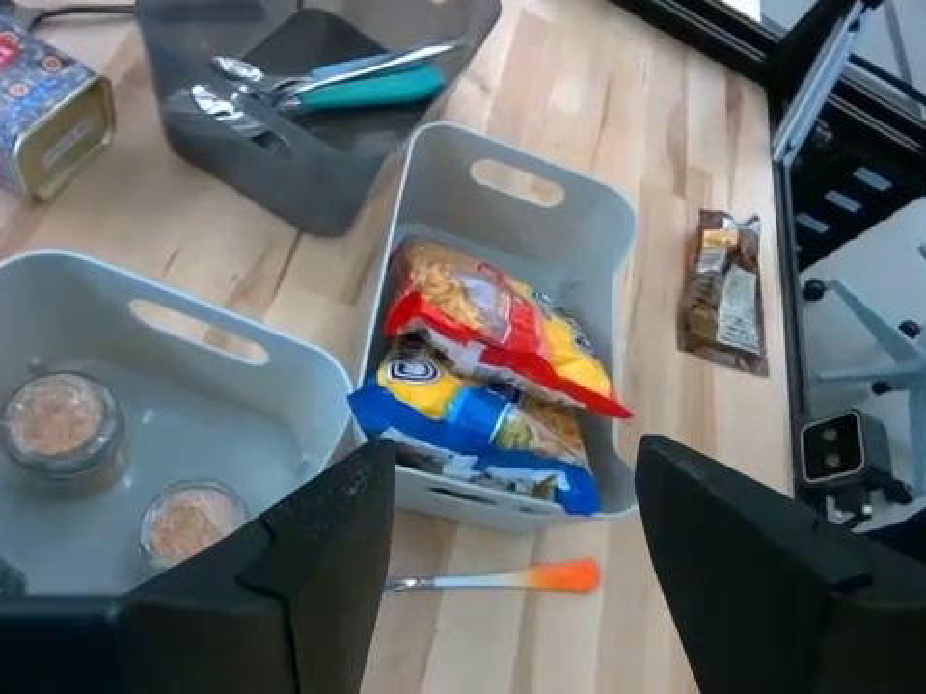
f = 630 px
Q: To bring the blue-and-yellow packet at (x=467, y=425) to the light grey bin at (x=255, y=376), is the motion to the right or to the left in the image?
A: left
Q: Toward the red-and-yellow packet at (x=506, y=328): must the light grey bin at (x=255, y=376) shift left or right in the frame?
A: right
